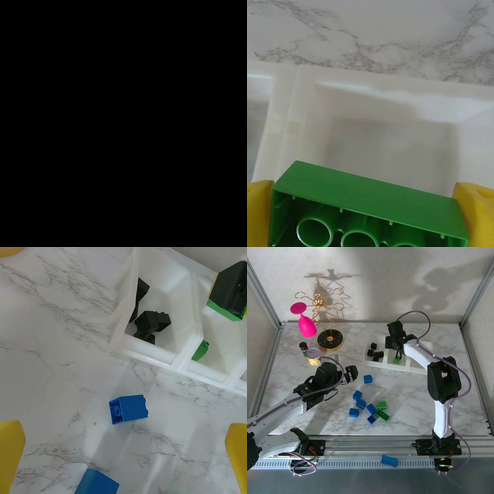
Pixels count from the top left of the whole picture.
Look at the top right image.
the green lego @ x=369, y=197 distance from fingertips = 1 cm
